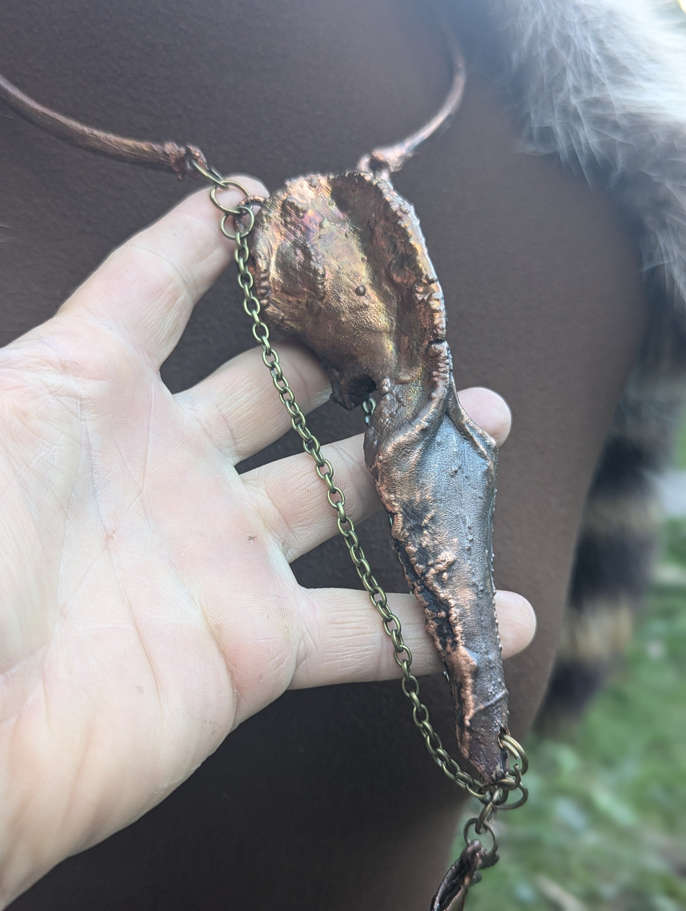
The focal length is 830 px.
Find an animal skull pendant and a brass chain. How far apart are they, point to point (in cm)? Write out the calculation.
Animal skull pendant: at (419, 417), depth ≈ 16.5 cm
Brass chain: at (356, 551), depth ≈ 18.2 cm
Offset in the image plane ≈ 3.1 cm
Depth offset = 18.2 - 16.5 = 1.7 cm
Total distance = √(offset in the image plane² + depth offset²) = √(3.1² + 1.7²) = 3.5 cm
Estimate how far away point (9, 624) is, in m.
0.145
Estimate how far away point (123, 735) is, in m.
0.153
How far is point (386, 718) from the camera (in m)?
0.193
